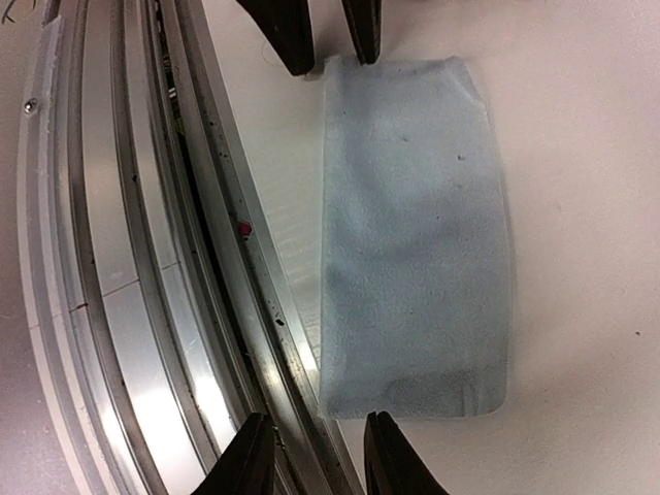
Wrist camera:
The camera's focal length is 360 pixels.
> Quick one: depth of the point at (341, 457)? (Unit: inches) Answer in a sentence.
Along the camera's viewing axis, the point at (341, 457) is 4.6in out.
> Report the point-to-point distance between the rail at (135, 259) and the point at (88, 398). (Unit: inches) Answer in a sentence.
The distance separating the rail at (135, 259) and the point at (88, 398) is roughly 2.4in.
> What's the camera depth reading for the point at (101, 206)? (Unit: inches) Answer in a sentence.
The range from the camera to the point at (101, 206) is 5.0in.
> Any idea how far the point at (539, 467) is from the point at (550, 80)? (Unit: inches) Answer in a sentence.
The distance separating the point at (539, 467) and the point at (550, 80) is roughly 6.6in.
